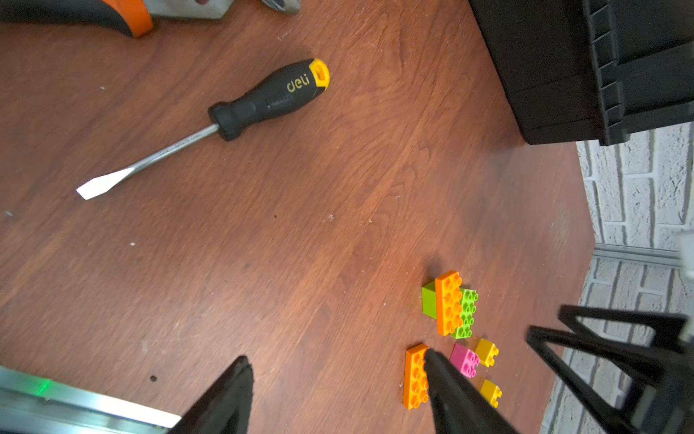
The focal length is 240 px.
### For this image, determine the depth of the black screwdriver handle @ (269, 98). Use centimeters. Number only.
16.0

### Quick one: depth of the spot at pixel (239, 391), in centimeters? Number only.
7.5

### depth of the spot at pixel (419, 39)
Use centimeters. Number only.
26.4

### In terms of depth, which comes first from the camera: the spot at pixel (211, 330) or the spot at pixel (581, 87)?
spot at pixel (211, 330)

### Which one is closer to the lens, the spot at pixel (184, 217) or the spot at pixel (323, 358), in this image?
spot at pixel (184, 217)

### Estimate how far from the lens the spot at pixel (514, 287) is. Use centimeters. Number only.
42.4

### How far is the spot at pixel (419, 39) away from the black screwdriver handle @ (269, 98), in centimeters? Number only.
20.0

